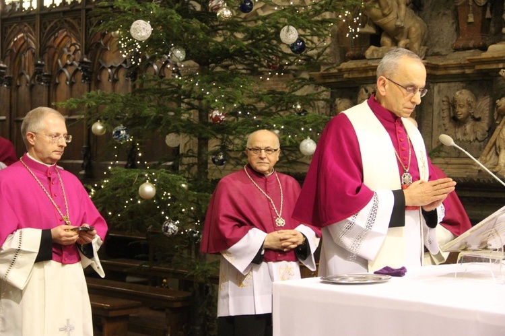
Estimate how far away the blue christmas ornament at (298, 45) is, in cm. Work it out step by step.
Edges: (292, 52), (304, 41)
Physical size ~ 12.3 cm
Apparent size = sqrt((304 - 292)**2 + (52 - 41)**2) = 16 px
Focal length ~ 790 px
Distance = focal length * physical size / apparent size = 790 * 12.3 / 16 = 607.3 cm
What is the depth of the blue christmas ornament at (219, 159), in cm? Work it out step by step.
Edges: (211, 159), (225, 159)
Physical size ~ 11.5 cm
Apparent size = 225 - 211 = 14 px
Distance = focal length * physical size / apparent size = 790 * 11.5 / 14 = 648.9 cm
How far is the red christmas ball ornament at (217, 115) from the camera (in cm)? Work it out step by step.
Edges: (209, 116), (225, 116)
Physical size ~ 11.9 cm
Apparent size = 225 - 209 = 16 px
Distance = focal length * physical size / apparent size = 790 * 11.9 / 16 = 587.6 cm
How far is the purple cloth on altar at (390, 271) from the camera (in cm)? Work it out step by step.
Edges: (374, 271), (406, 272)
Physical size ~ 12.2 cm
Apparent size = sqrt((406 - 374)**2 + (272 - 271)**2) = 32 px
Distance = focal length * physical size / apparent size = 790 * 12.2 / 32 = 301.2 cm
